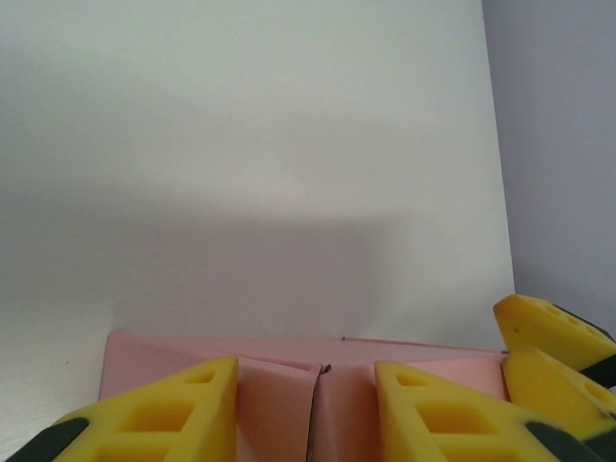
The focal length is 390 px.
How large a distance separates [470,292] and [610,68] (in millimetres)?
393

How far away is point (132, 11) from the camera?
0.529ft

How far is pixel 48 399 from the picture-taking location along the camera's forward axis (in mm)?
125

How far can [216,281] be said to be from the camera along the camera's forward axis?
181 mm

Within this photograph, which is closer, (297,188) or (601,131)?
(297,188)

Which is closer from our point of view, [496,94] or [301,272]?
[301,272]

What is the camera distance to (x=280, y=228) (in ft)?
0.710

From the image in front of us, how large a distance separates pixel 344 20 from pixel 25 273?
25.7 cm

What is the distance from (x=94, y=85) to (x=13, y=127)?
0.110 feet

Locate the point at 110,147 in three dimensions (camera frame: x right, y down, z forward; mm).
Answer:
(-76, -32, 150)

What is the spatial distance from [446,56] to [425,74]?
0.232 ft

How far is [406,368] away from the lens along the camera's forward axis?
0.278 feet

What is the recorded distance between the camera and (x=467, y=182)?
0.452 m

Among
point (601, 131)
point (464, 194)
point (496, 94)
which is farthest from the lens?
point (496, 94)

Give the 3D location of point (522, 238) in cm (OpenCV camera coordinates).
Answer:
(34.6, 1.1, 63.3)

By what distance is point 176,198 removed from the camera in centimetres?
17.0

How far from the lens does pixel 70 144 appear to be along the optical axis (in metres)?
0.139

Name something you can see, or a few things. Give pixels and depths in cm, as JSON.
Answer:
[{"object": "paper box", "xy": [280, 396], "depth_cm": 8.2}]
